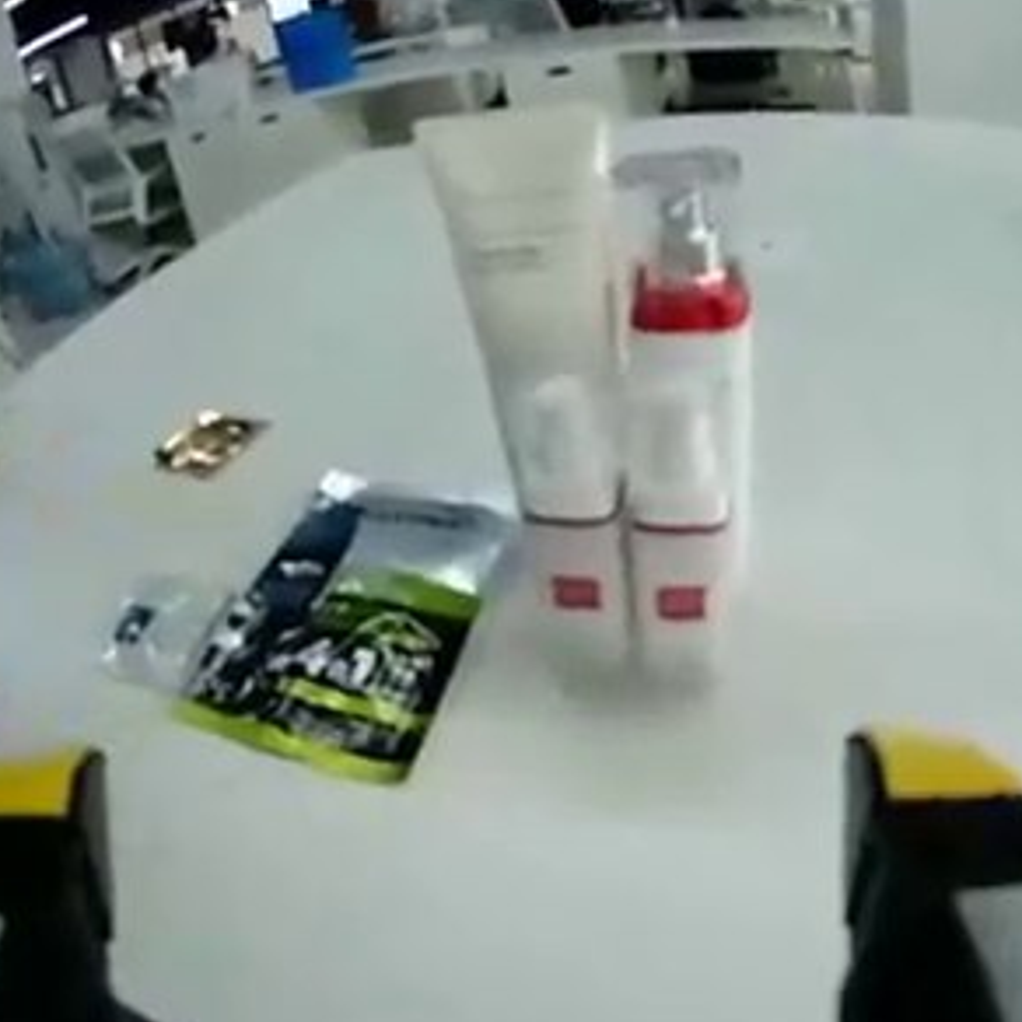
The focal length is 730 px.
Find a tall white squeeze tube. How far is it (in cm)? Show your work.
Location: (523, 176)
Endpoints: (460, 285), (610, 271)
Size in the image = sqrt((610 - 460)**2 + (285 - 271)**2) = 151 px
Physical size ~ 4.8 cm
Distance from the camera = focal length * physical size / size in the image = 730 * 4.8 / 151 = 23.2 cm
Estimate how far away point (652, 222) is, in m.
0.207
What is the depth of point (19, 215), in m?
3.561
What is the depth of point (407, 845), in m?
0.210
